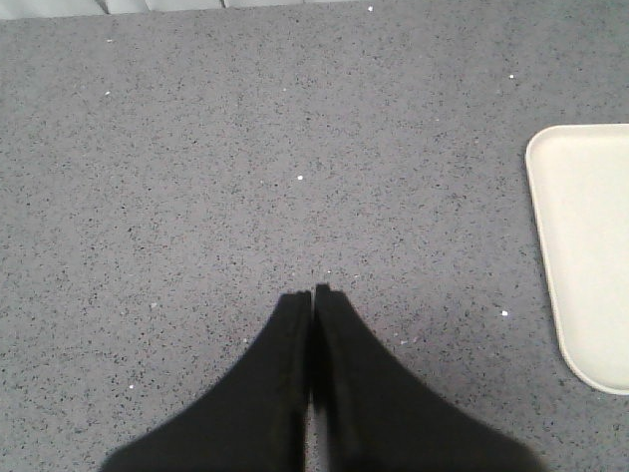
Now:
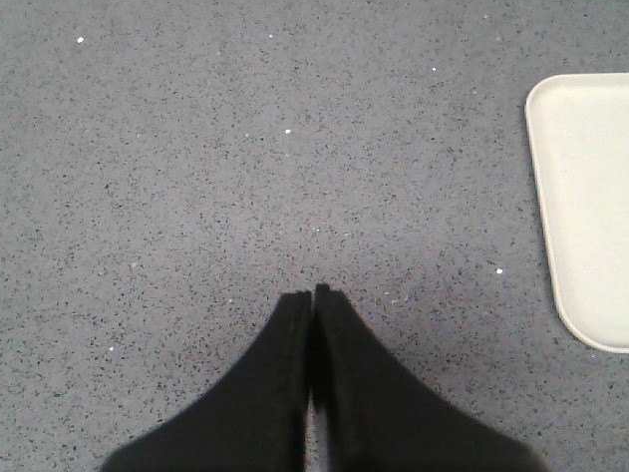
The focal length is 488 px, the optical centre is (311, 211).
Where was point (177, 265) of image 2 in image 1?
[195, 306]
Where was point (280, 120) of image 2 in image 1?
[293, 167]
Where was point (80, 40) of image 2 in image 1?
[107, 93]
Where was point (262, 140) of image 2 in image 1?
[276, 186]
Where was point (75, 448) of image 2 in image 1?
out of view
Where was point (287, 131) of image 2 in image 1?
[300, 177]
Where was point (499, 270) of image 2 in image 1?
[505, 313]
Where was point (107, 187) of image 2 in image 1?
[130, 230]
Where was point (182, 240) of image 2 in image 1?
[200, 281]
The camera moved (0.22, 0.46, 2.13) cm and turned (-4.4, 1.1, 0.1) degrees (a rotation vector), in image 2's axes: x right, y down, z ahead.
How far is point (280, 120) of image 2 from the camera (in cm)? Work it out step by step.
In image 1: (293, 167)
Lens distortion: small
With the camera's turn undone = (293, 167) rotated by (4.4, -1.1, -0.1) degrees = (283, 129)
Disparity in y = 129 - 120 = 9 px, too small to triangulate
Depth ≈ 42.9 cm
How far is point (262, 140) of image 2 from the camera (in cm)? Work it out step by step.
In image 1: (276, 186)
Lens distortion: small
With the camera's turn undone = (276, 186) rotated by (4.4, -1.1, -0.1) degrees = (266, 148)
Disparity in y = 148 - 140 = 8 px, too small to triangulate
Depth ≈ 42.2 cm
